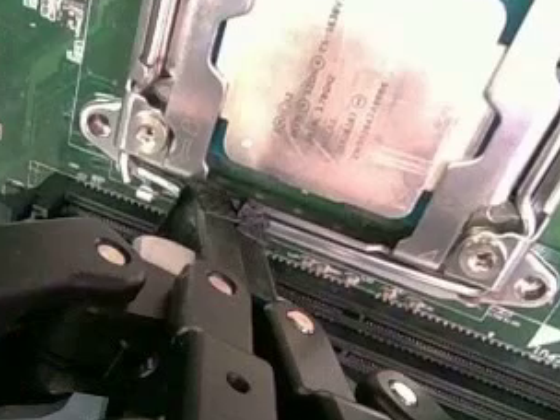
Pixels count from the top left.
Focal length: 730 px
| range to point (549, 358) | 0.160m |
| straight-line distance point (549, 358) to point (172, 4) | 0.105m |
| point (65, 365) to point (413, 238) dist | 0.073m |
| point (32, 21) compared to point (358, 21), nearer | point (358, 21) |
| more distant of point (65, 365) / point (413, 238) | point (413, 238) |
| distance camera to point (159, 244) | 0.125m |
